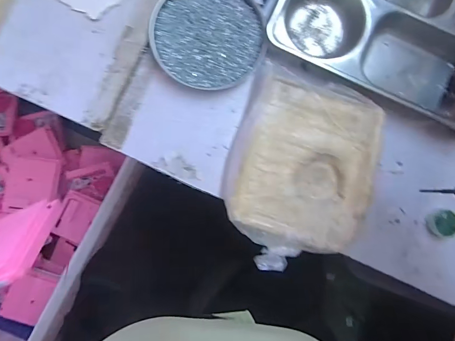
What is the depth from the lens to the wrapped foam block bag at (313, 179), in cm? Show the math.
Opposite edges: (332, 83), (270, 271)
Real size parallel to the image plane ≈ 23.3 cm
Size in the image = sqrt((332 - 270)^2 + (271 - 83)^2) = 198 px
Focal length ≈ 330 px
Distance from the camera = focal length * real size / size in the image = 330 * 23.3 / 198 = 38.8 cm
